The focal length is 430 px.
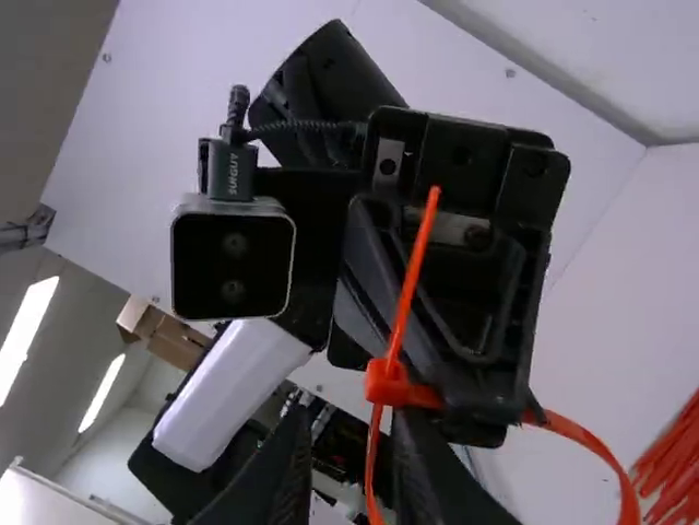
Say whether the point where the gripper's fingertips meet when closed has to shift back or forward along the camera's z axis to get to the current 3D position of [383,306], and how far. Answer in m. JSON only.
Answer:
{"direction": "forward", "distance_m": 0.023}

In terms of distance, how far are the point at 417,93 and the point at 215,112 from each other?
37.9 cm

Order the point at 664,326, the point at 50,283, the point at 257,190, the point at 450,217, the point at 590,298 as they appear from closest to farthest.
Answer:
the point at 450,217 < the point at 257,190 < the point at 664,326 < the point at 590,298 < the point at 50,283

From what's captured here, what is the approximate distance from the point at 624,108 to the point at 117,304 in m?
3.905

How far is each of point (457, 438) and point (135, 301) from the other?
10.049 ft

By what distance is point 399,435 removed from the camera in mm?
85

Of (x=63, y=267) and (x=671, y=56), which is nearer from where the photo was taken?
(x=671, y=56)

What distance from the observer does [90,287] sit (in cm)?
315.8

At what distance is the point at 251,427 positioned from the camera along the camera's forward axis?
42.0cm

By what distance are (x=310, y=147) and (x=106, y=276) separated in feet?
2.676

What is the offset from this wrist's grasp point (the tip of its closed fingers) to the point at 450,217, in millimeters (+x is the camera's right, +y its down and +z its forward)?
(31, -51, 42)

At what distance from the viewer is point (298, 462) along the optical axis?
0.262 feet

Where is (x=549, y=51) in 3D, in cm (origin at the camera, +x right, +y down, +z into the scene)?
(35.2, -38.1, 75.1)

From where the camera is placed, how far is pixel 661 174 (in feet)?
2.406

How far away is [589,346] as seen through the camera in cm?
67.7

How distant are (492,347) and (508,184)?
62mm

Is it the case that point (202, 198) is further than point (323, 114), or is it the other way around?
point (323, 114)

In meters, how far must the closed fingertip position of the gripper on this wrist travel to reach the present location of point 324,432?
1.917

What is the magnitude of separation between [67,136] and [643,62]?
100.0 cm

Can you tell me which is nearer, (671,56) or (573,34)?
(671,56)

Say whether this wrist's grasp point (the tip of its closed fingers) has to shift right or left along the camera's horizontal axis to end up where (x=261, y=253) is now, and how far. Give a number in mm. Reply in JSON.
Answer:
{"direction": "left", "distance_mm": 32}

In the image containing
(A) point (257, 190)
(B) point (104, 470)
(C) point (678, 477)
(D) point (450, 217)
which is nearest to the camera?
(D) point (450, 217)

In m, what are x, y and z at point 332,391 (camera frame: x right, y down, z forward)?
(-0.039, 0.264, 0.917)

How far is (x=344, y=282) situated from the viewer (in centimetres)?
14.9

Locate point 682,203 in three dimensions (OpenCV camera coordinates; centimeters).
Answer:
(51.1, -9.8, 65.4)

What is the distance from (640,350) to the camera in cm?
58.0

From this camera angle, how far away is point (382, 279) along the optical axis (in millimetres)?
117
